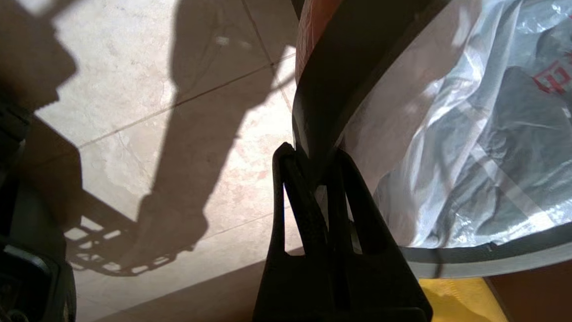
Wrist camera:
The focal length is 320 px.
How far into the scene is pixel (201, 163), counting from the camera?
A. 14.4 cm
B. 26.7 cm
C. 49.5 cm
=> C.
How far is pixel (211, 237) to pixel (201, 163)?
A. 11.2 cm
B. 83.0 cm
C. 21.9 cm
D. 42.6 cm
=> C.
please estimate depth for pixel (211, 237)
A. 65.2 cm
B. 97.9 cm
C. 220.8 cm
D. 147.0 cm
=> A.
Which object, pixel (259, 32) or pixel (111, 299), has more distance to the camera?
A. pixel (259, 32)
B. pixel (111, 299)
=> B.
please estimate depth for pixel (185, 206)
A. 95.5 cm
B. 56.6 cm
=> B.
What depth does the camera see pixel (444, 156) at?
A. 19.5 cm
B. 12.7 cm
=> A.
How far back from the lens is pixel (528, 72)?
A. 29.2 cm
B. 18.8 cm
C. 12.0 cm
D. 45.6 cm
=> B.
